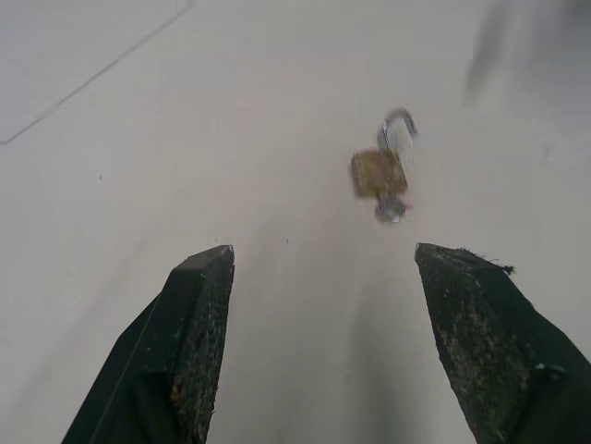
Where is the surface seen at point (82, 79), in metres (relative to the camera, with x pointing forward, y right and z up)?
(0.219, -0.130, 0.088)

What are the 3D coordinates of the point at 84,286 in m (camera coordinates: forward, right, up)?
(0.148, -0.087, -0.026)

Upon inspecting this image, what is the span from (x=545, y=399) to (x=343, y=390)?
71 mm

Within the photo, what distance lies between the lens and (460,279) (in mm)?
77

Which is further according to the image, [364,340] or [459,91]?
[459,91]

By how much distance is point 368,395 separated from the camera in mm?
119

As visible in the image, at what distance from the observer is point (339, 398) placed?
0.118 meters

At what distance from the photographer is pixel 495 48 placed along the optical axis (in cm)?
24.1

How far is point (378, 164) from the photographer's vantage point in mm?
182

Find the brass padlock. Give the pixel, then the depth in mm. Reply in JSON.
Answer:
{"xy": [379, 172], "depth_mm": 180}

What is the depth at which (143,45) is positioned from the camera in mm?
237

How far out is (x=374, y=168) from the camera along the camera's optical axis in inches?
7.12

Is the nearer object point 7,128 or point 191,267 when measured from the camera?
point 191,267

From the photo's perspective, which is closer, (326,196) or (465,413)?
(465,413)

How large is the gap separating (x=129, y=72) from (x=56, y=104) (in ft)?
0.150

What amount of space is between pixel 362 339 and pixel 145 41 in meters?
0.232

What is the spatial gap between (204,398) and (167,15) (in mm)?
268

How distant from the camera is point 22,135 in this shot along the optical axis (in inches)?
7.87
